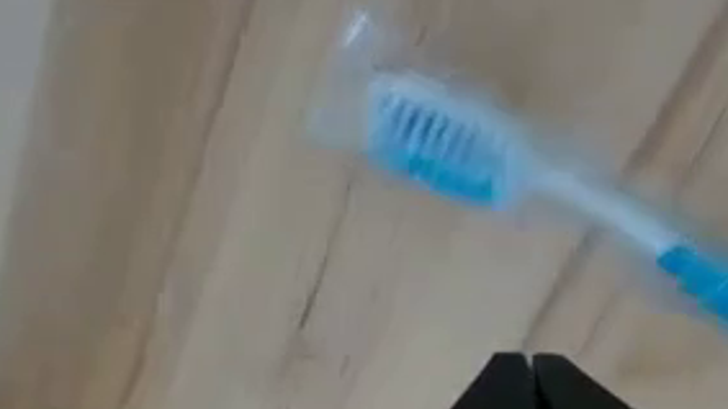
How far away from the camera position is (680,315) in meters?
0.168

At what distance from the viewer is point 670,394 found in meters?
0.176

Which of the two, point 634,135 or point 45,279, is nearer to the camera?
point 634,135

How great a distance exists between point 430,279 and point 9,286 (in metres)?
0.093

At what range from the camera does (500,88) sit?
0.156 metres

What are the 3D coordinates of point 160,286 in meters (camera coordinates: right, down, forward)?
(-0.043, 0.018, 0.185)

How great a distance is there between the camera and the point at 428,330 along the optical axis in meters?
0.179

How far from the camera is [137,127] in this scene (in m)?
0.171

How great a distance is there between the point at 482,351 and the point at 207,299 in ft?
0.199

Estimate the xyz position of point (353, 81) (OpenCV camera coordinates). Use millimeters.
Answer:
(-1, -23, 160)

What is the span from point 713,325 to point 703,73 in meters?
0.054

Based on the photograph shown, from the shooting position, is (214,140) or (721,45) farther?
(214,140)

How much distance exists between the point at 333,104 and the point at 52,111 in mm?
56

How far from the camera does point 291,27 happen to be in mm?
158

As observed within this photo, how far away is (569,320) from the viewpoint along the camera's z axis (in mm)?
172

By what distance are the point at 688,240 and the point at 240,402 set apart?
106 millimetres

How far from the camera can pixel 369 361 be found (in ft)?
0.604

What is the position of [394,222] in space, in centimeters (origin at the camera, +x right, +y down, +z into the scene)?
(0.7, 0.4, 17.0)

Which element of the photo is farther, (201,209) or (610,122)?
(201,209)

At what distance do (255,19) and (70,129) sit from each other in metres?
0.045

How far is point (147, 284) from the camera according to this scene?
0.607 ft
